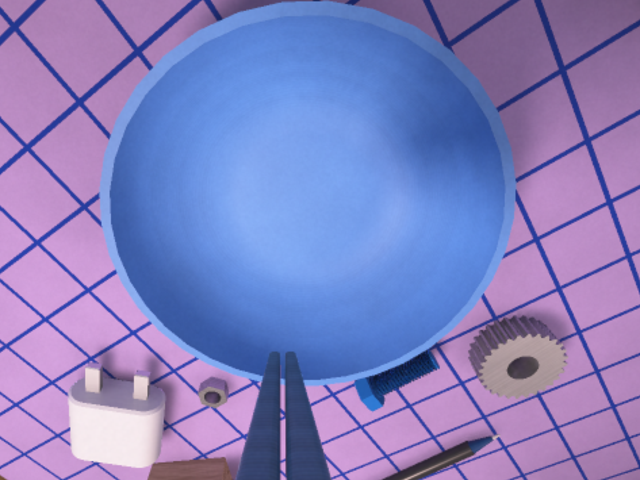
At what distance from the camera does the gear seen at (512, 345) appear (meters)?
0.183 m
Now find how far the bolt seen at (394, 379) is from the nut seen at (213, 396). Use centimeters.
8.8 cm
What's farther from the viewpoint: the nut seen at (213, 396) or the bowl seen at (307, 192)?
the nut
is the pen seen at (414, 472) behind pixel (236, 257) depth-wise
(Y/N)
Y
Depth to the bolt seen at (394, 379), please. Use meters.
0.191 m
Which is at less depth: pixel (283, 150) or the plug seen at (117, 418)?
pixel (283, 150)
